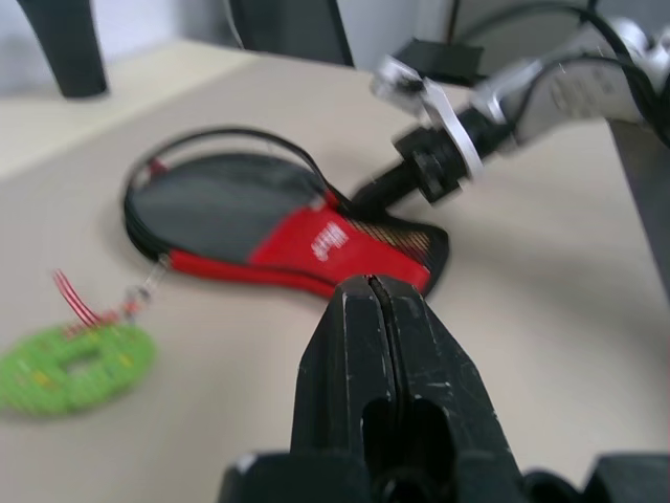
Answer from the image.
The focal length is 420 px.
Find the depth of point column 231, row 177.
Point column 231, row 177 sits about 39.2 centimeters away.
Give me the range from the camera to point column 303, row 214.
I'd say 33.6 centimeters.
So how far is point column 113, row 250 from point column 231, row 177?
Roughly 12.6 centimeters.
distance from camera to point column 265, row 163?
41.5 centimeters or so.
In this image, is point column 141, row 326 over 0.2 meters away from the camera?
Yep
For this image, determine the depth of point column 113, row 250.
Depth: 31.8 centimeters.
